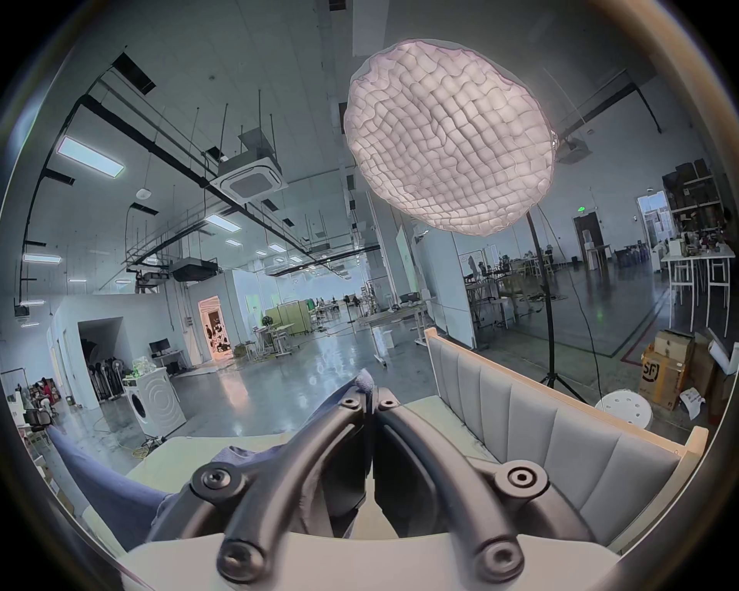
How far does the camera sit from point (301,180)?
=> 20.3 ft or so.
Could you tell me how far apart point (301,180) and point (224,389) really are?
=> Estimated: 20.5 ft.
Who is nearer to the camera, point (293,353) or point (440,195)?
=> That would be point (440,195).
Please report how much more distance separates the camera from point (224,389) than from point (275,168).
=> 2.4 ft.
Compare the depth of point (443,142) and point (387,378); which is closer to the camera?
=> Point (443,142) is closer to the camera.
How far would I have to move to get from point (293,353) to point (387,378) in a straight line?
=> Around 12.1 ft.
